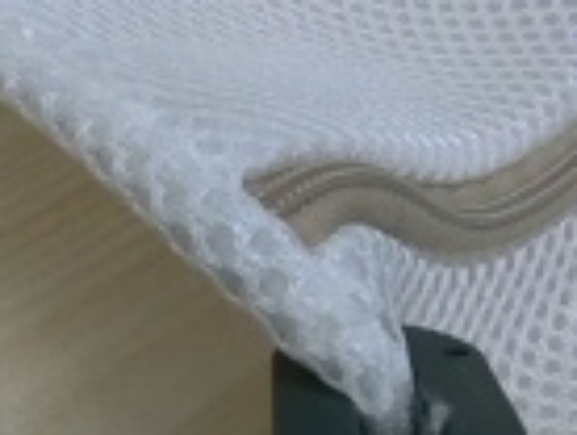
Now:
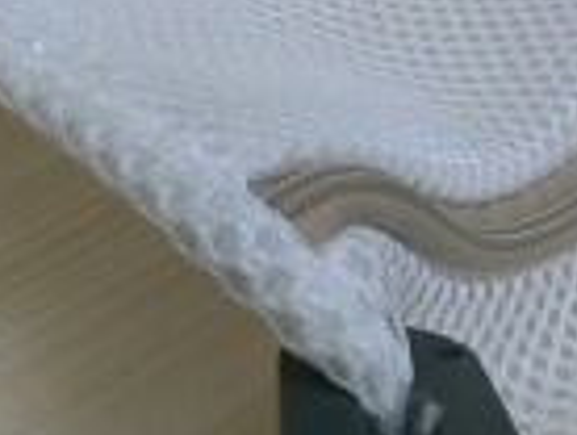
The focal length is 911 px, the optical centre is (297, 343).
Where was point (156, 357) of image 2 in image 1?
[165, 319]
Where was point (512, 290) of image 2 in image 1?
[529, 246]
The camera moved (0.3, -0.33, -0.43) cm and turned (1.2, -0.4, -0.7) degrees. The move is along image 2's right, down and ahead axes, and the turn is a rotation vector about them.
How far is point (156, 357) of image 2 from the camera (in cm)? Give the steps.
Same point in image 1: (165, 319)
Lens distortion: small
With the camera's turn undone = (165, 319) rotated by (-1.2, 0.4, 0.7) degrees = (172, 337)
Parallax in y = 337 − 357 = -20 px
Pixels from centre = 337 − 343 = -6 px
Depth = (focal length × move down − pixels from centre × move ahead) ÷ parallax = (911 × (-0.33) − (-6) × (-0.43)) ÷ (-20) = (-300.63 − 2.58) ÷ (-20) = -303.21 ÷ (-20) = 15.2 cm
